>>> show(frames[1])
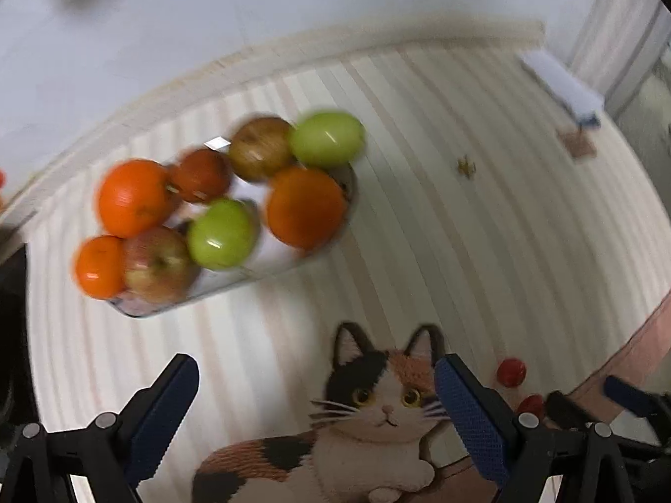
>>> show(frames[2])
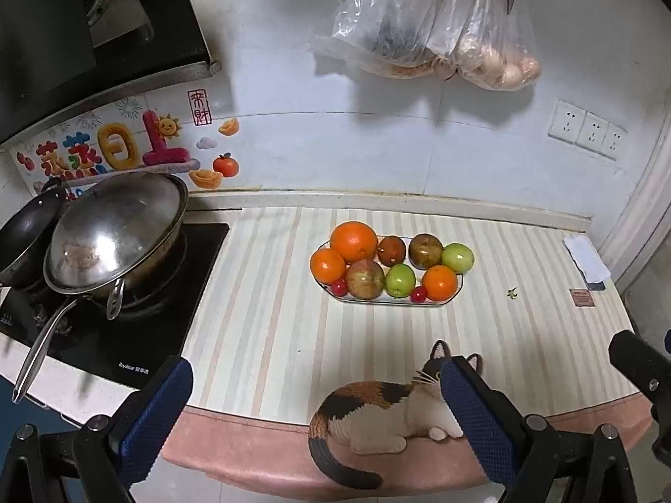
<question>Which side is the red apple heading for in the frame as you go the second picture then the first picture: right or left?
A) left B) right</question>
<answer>A) left</answer>
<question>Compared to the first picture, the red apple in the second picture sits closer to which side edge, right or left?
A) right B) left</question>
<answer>A) right</answer>
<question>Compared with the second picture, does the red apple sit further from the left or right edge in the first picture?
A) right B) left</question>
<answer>A) right</answer>
